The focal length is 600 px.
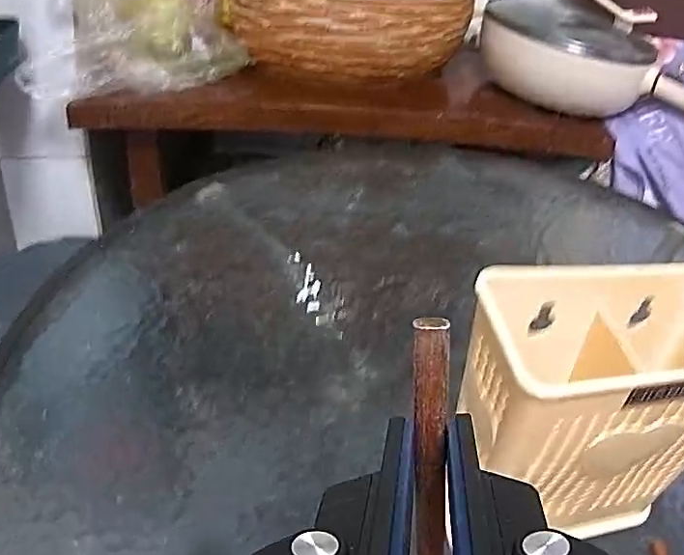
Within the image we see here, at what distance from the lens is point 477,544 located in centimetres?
8.0

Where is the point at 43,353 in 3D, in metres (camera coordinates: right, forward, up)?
(-0.227, 0.405, -0.056)

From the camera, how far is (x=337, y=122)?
2.552 ft

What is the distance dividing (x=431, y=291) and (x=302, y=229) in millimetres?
137

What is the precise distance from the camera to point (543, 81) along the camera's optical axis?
78.3 centimetres

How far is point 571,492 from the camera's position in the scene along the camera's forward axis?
272mm

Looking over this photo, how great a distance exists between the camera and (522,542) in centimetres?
7.5

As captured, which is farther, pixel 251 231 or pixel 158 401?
pixel 251 231

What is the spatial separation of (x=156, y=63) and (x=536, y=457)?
2.525 ft

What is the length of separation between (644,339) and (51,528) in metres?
0.360

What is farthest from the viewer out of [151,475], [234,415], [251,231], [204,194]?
[204,194]

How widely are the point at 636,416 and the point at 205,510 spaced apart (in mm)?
241

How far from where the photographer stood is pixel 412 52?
0.782 metres

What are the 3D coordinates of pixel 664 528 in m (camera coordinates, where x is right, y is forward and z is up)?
(0.202, 0.316, -0.164)

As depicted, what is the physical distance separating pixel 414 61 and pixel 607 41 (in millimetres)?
295

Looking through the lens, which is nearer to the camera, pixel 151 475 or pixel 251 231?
pixel 151 475

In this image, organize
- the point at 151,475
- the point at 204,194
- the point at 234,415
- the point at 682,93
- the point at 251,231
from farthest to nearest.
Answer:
1. the point at 682,93
2. the point at 204,194
3. the point at 251,231
4. the point at 234,415
5. the point at 151,475

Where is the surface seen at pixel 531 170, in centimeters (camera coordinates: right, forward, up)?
(22.9, 68.8, 13.2)

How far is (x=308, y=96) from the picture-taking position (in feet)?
2.600

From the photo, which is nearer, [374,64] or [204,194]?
[204,194]

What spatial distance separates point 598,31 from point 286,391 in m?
0.743

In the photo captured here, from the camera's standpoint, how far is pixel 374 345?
1.444ft

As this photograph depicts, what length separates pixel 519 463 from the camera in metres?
0.237
